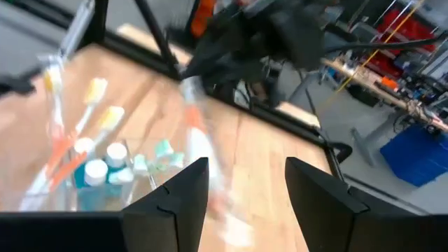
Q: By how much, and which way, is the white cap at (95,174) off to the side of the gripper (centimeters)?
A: left by 15.5cm
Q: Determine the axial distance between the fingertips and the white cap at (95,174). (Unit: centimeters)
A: 11.8cm
